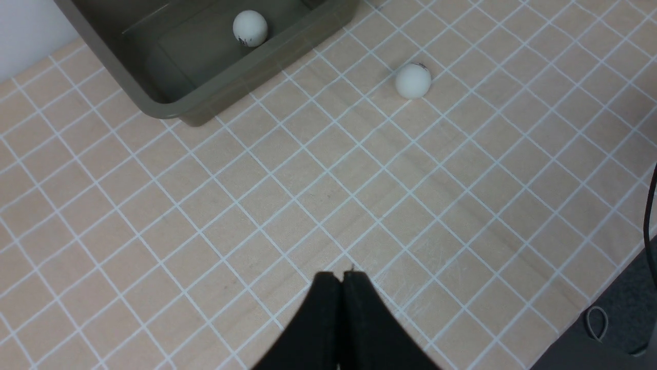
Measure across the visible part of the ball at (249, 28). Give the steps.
Actual span ≈ 3.8 cm
Edges: (233, 28), (267, 28)
Apparent span = 267 − 233 = 34 px
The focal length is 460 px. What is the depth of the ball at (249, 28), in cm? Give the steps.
Distance = focal length × actual span / apparent span = 460 × 3.8 / 34 = 51.4 cm
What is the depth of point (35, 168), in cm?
50.4
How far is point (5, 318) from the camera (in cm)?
44.9
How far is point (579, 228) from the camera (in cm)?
48.0
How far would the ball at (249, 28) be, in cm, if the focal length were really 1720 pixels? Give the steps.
Distance = focal length × actual span / apparent span = 1720 × 3.8 / 34 = 192.2 cm
